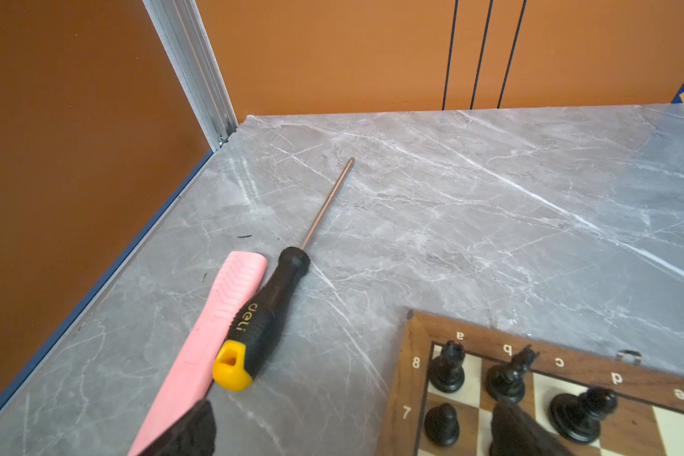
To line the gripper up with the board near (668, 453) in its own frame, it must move 4.2 cm down.
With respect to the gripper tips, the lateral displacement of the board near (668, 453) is 13.8 cm to the right.
